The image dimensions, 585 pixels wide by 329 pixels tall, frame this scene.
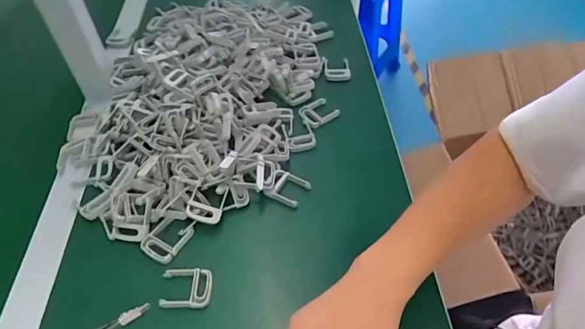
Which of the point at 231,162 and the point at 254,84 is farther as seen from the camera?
the point at 254,84

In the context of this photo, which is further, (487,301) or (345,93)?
(487,301)

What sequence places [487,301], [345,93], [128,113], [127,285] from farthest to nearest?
[487,301], [345,93], [128,113], [127,285]

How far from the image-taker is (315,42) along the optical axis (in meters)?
0.73

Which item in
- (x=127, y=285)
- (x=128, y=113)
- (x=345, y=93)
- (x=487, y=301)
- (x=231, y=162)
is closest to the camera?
(x=127, y=285)

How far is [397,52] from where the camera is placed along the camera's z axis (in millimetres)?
2239

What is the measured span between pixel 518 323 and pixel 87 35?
0.68 m

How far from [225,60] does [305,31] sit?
0.18 meters

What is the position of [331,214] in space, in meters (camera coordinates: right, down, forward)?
(0.052, 0.065, 0.547)

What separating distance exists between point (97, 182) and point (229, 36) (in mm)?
282

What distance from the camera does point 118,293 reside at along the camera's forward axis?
455mm

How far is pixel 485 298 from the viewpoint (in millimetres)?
870

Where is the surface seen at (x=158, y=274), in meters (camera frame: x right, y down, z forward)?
(-0.142, 0.117, 0.448)

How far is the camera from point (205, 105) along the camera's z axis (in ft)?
1.90

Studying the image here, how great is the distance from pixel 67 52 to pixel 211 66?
0.19 m

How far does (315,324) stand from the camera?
0.34m

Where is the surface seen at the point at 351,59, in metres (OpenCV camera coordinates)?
(0.096, -0.171, 0.680)

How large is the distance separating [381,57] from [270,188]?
68.99 inches

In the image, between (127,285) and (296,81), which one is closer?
(127,285)

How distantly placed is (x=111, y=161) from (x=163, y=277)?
17.5 cm

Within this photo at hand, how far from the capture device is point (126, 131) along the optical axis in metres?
0.56

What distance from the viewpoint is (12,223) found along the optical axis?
616 mm

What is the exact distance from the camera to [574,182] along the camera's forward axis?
0.989 ft
